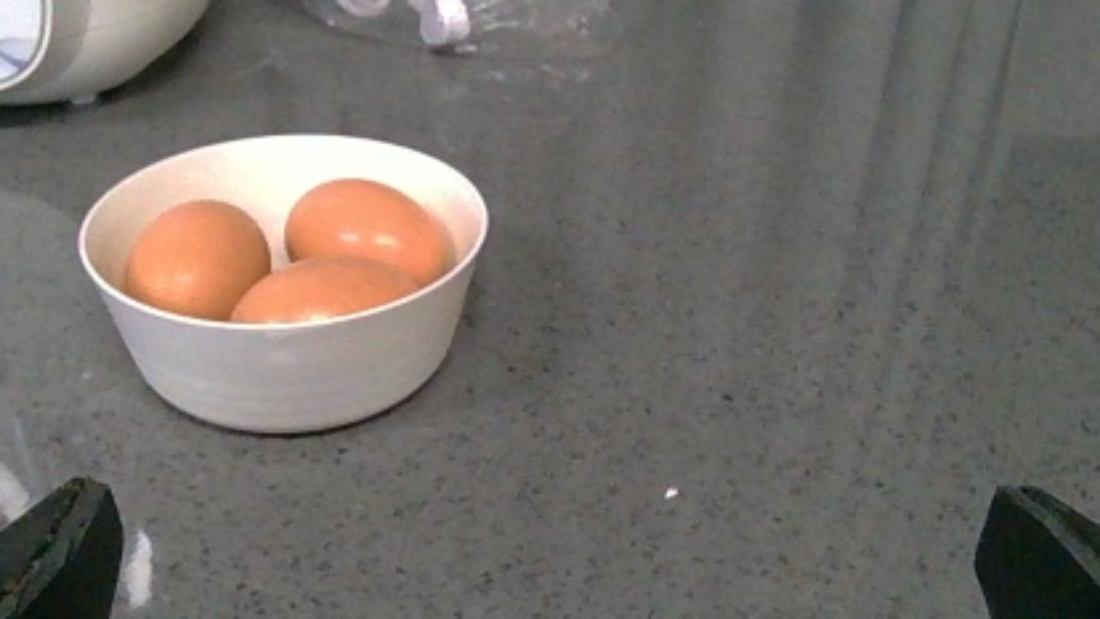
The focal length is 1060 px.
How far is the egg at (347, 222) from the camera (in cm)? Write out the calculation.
Physical size ≈ 5.3 cm
Endpoints: (291, 211), (452, 244)
Size in the image = √((452 - 291)² + (244 - 211)²) = 164 px
Distance from the camera = focal length · physical size / size in the image = 1060 · 5.3 / 164 = 34.3 cm
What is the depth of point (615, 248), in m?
0.397
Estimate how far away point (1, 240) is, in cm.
39.8
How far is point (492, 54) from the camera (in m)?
0.582
